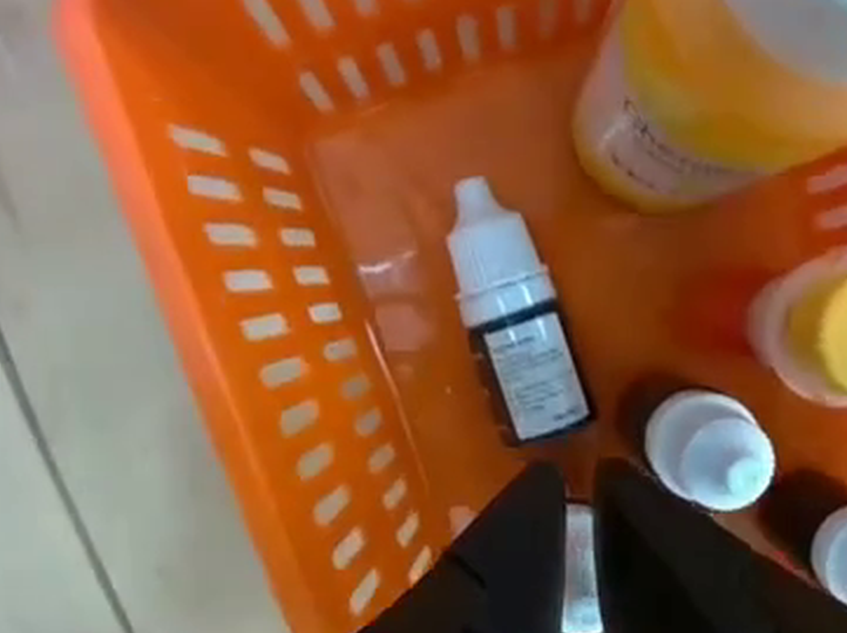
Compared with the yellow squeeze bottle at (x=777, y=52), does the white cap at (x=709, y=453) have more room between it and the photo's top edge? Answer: yes
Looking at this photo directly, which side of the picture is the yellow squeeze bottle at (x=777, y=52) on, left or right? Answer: right
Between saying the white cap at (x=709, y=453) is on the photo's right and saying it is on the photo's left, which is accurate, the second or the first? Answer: the first
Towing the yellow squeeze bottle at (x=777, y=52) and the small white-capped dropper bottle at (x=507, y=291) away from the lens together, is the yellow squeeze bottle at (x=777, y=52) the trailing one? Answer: yes
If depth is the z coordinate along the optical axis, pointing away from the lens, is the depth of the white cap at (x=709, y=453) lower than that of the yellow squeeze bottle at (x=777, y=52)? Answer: no
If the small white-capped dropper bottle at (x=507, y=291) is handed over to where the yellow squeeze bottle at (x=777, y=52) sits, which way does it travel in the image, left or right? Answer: right
